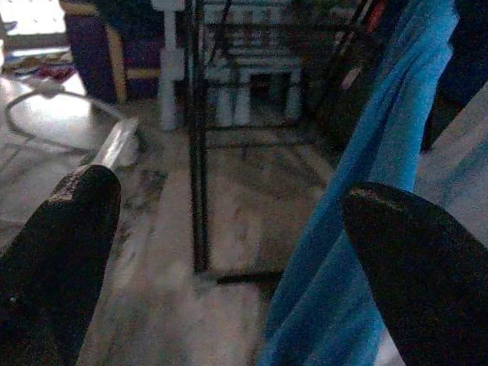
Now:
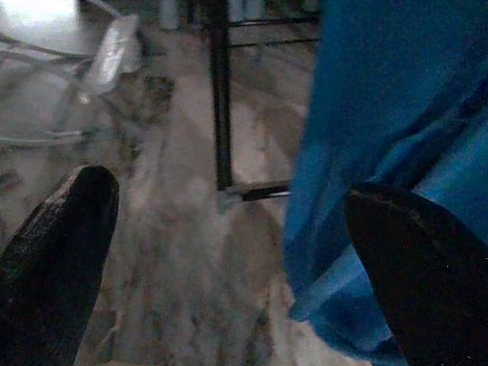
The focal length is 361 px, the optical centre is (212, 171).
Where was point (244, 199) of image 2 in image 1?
[219, 284]
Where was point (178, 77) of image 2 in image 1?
[170, 172]
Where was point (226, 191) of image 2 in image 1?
[203, 275]
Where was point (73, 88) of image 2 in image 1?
hidden
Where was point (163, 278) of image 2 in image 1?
[136, 359]
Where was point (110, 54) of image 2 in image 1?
[111, 149]
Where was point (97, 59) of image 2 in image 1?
[100, 153]
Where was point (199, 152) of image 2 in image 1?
[182, 239]
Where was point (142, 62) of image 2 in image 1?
[139, 157]
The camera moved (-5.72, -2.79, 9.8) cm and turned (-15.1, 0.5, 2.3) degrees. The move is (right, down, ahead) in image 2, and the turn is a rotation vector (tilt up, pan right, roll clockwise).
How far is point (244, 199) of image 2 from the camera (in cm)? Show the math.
Match in image 1: (219, 284)
Lens distortion: small
Without the rotation = (219, 284) rotated by (15.1, -0.5, -2.3) degrees = (218, 185)
Parallax in x = 218 - 244 = -26 px
Pixels from centre = 218 - 212 = 6 px
Depth = (focal length * move right - pixels from centre * move ahead) / parallax = (361 * (-5.72) - 6 * 9.8) / (-26) = (-2064.92 - 58.8) / (-26) = -2123.72 / (-26) = 81.7 cm
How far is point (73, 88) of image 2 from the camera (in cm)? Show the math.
Match in image 1: hidden, so can't triangulate
Estimated depth ≈ 109.2 cm
